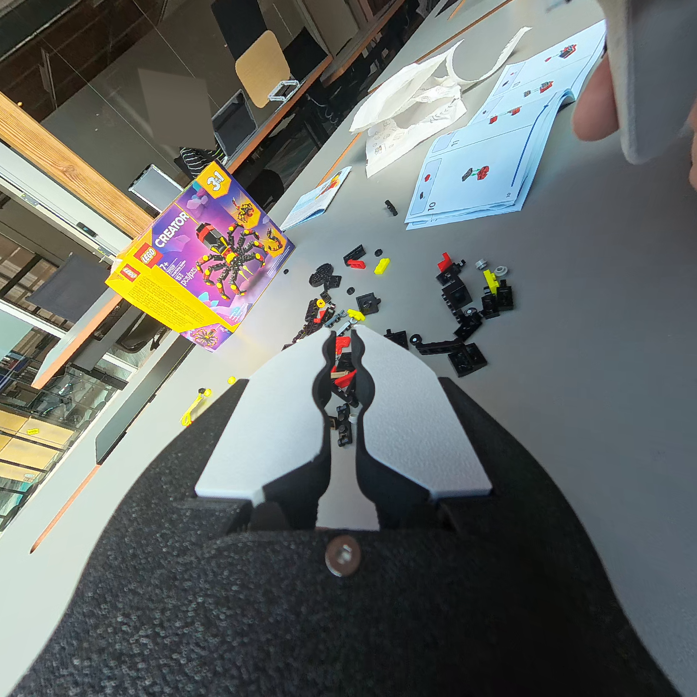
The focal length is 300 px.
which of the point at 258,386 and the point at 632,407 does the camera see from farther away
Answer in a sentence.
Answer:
Comparing the point at 632,407 and the point at 258,386, the more distant object is the point at 632,407.
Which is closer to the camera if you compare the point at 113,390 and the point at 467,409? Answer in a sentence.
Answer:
Between the point at 113,390 and the point at 467,409, the one that comes first in depth is the point at 467,409.
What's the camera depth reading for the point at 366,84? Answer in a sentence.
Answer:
The z-distance from the camera to the point at 366,84 is 3.04 meters.
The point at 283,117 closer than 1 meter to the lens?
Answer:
Nope.
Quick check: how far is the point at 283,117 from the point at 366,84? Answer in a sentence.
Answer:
In the real scene, the point at 283,117 and the point at 366,84 are separated by 1.87 meters, point to point.
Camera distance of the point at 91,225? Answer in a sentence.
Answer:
Along the camera's viewing axis, the point at 91,225 is 2.89 meters out.
